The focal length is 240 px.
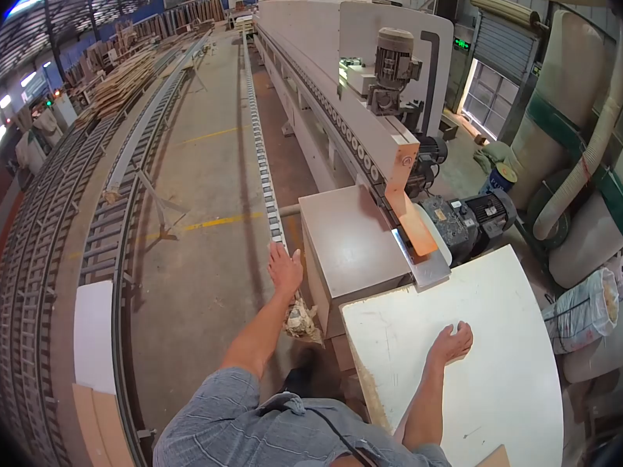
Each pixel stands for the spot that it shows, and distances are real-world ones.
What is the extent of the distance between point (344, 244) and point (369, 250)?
0.275ft

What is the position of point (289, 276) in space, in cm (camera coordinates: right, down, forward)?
(-5.7, 11.4, 63.7)

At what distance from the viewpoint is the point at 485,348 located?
602 mm

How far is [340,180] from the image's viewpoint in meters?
1.311

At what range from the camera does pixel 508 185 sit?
6.094 ft

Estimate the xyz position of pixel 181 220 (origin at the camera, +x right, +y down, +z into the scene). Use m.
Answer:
(-1.275, -0.114, 2.112)

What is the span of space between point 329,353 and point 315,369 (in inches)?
5.34

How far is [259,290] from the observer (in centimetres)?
157.4

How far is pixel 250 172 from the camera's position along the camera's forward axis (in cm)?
249.4

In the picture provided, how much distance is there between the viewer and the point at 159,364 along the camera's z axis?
4.353 ft

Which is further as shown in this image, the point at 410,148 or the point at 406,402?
the point at 410,148

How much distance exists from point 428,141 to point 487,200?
16.65 inches

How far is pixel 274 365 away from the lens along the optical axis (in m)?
1.324

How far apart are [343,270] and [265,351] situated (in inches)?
13.74

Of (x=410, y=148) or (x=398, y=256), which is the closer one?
(x=410, y=148)

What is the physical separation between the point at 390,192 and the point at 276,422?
2.529ft

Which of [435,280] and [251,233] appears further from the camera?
[251,233]

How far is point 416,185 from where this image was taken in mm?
962

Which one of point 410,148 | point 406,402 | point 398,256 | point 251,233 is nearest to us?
point 406,402

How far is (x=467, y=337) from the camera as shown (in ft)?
1.759

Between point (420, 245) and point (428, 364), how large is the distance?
371 millimetres

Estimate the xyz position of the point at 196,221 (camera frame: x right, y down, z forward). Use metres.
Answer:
(-1.072, -0.100, 2.071)

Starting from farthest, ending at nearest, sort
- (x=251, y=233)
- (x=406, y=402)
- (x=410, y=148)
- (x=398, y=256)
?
(x=251, y=233) → (x=398, y=256) → (x=410, y=148) → (x=406, y=402)
